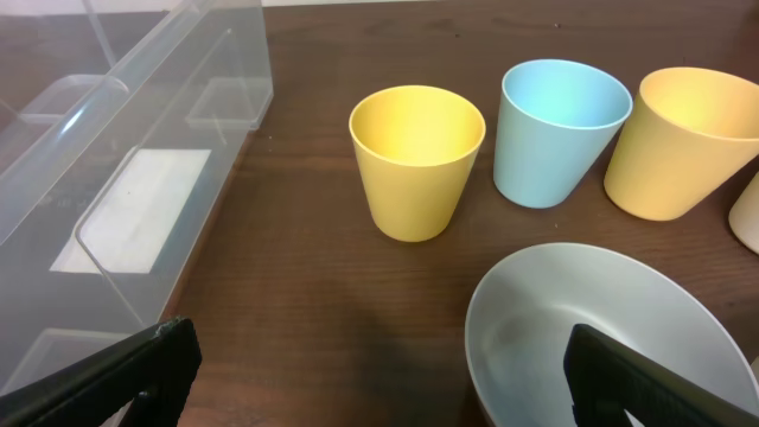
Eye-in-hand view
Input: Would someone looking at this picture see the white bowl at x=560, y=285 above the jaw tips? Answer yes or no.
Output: Yes.
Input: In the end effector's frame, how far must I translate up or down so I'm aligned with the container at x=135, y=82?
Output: The up/down offset of the container at x=135, y=82 from the tool axis, in the tool frame, is 5.3 cm up.
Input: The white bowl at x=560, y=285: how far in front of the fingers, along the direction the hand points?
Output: I'd say 11.0 cm.
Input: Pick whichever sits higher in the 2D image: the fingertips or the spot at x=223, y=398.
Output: The fingertips are higher in the 2D image.
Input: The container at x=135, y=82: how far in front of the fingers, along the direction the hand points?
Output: I'd say 10.5 cm.
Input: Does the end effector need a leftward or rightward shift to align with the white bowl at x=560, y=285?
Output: Right, I think.
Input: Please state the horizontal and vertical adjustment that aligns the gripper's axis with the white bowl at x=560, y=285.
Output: Go 10.4 cm to the right and 5.7 cm down.
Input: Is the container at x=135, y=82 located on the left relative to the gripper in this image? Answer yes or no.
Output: yes
